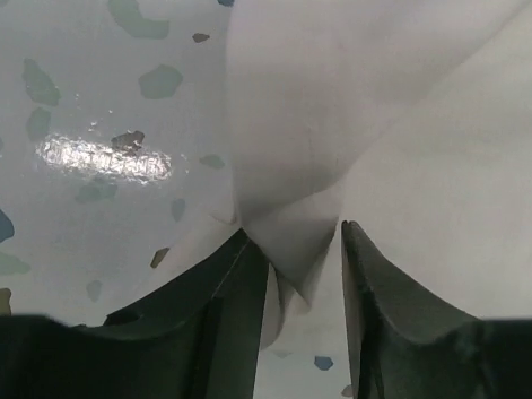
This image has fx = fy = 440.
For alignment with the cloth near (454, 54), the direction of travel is right.
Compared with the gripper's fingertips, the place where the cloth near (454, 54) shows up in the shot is higher.
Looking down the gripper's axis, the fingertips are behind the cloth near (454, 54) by 0.042 metres.
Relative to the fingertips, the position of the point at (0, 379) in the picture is lower.
